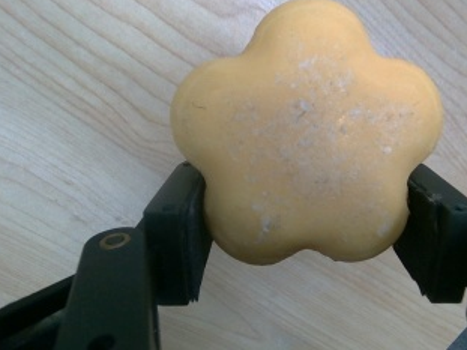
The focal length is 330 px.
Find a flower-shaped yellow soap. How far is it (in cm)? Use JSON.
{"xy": [308, 132], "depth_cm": 6.9}
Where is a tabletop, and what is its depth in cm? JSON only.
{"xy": [54, 102], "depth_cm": 14.0}
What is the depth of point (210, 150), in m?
0.071
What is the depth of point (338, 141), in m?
0.070
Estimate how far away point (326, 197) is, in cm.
7.2
